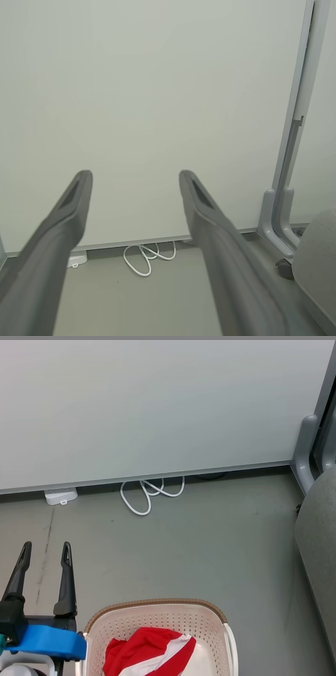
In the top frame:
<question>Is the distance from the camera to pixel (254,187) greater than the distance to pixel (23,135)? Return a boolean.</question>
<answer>True</answer>
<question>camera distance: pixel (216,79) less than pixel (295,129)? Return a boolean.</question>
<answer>True</answer>
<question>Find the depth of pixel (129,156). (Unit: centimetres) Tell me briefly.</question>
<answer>Estimated at 69.3 cm.</answer>
